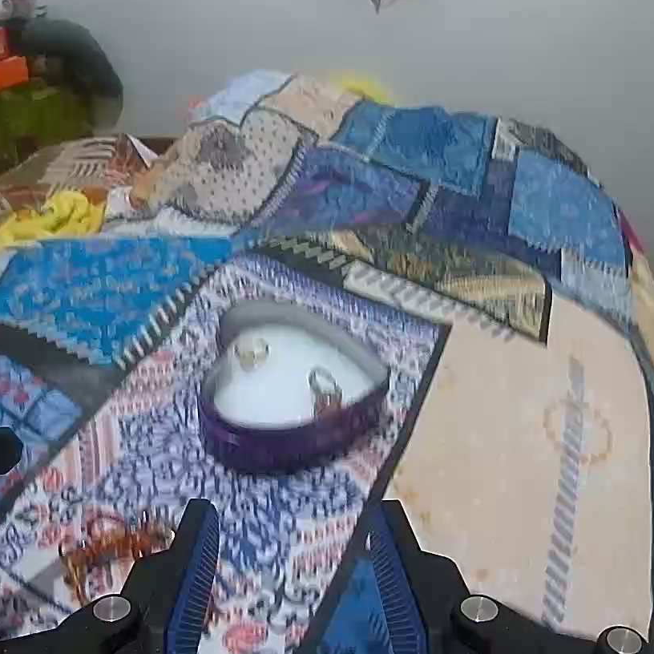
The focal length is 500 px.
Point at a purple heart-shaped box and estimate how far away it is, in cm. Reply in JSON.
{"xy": [248, 447], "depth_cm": 23.2}
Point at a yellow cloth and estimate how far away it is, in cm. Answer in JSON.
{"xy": [70, 212], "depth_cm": 68.7}
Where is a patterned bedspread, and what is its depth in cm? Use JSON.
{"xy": [524, 408], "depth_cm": 29.3}
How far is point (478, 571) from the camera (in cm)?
20.7
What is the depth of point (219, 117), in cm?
69.9
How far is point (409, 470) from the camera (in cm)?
24.7
